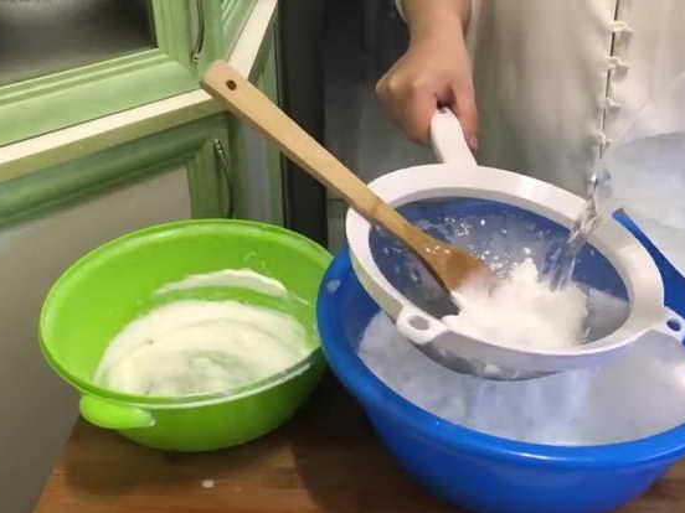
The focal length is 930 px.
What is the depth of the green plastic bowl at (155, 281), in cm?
67.0
